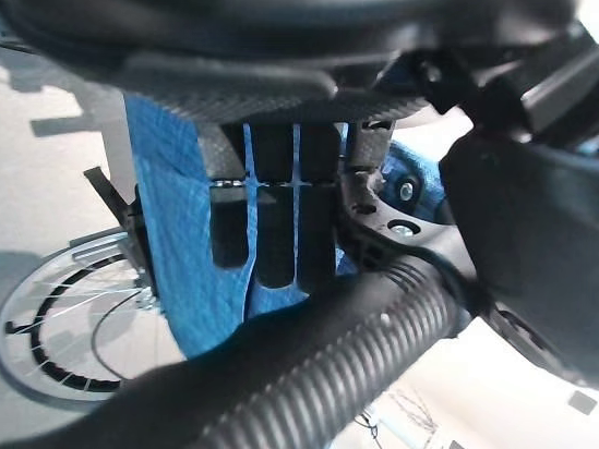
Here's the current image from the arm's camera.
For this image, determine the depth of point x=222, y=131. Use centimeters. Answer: 12.0 cm
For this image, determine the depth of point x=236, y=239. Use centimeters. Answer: 13.4 cm
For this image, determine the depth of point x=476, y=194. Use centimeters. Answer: 6.7 cm
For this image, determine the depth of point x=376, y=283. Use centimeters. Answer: 7.1 cm
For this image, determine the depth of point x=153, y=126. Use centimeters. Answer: 26.9 cm
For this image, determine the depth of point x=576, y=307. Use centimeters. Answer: 6.1 cm
